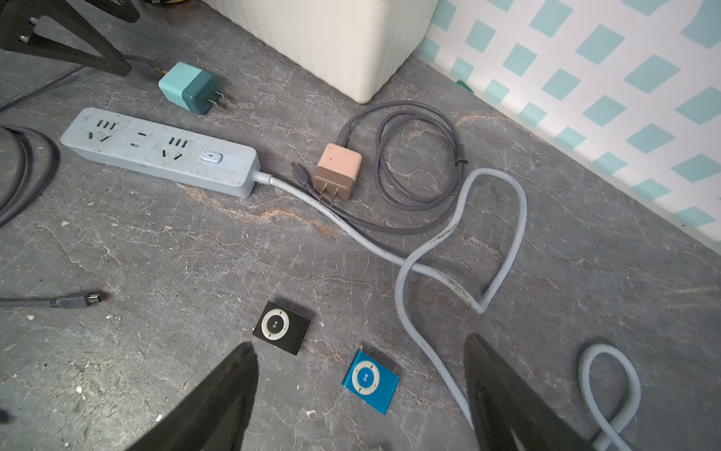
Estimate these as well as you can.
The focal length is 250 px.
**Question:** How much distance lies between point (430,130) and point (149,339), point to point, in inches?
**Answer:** around 13.9 inches

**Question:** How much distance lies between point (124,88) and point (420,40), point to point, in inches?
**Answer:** around 14.8 inches

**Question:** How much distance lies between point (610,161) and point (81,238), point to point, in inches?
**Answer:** around 24.7 inches

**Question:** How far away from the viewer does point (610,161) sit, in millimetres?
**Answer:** around 351 millimetres

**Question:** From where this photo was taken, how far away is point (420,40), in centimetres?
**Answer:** around 35.3 centimetres

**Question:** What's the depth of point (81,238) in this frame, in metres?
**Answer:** around 0.231 metres

